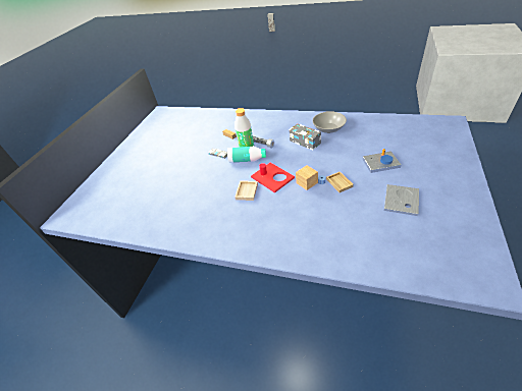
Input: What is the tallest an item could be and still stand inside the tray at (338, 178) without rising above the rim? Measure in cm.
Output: 0.8
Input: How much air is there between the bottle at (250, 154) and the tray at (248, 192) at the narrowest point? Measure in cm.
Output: 9.4
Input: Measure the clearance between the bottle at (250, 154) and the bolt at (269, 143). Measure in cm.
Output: 3.8
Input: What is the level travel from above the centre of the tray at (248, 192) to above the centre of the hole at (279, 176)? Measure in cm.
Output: 11.3
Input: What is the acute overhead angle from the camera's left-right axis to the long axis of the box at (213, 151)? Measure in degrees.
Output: 29
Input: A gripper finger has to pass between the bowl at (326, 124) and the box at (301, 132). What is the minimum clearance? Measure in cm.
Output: 3.2
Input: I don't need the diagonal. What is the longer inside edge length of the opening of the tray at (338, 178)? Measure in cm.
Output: 6.1
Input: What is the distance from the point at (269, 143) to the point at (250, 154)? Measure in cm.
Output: 9.7
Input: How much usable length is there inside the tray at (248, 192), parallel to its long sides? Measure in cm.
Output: 6.2
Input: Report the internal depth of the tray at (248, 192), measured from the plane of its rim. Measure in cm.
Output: 0.8
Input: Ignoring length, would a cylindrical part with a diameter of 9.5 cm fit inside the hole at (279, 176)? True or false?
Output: false
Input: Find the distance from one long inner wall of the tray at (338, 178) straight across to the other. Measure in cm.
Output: 4.0
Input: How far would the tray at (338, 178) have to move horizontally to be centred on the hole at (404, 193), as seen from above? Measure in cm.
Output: 17.8
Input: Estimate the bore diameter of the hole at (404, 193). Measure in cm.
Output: 4.2
